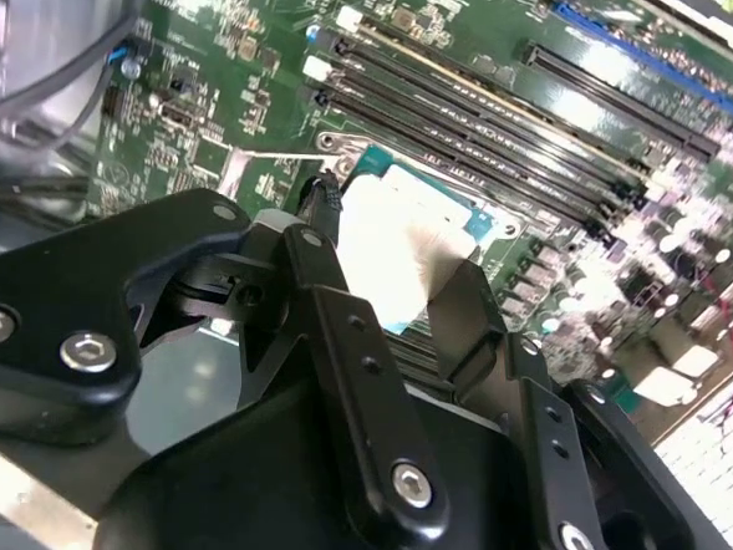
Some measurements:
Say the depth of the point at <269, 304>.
11.1 centimeters.
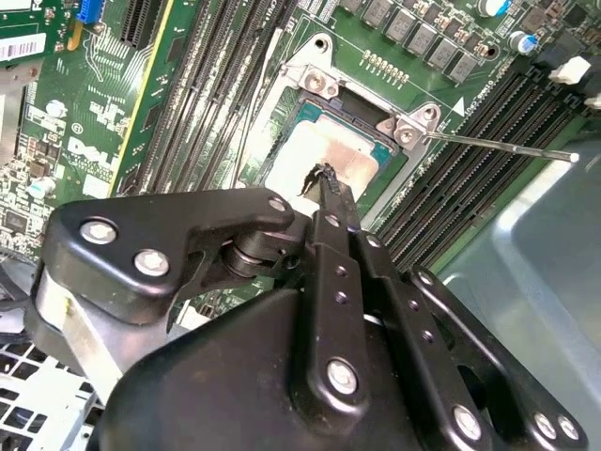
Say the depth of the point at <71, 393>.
24.1 centimeters.
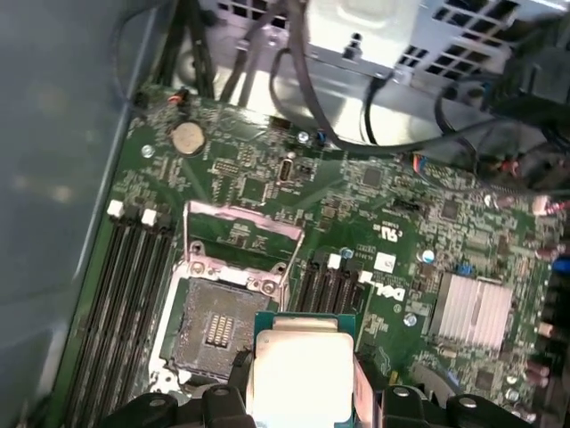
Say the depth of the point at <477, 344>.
23.0 centimeters.
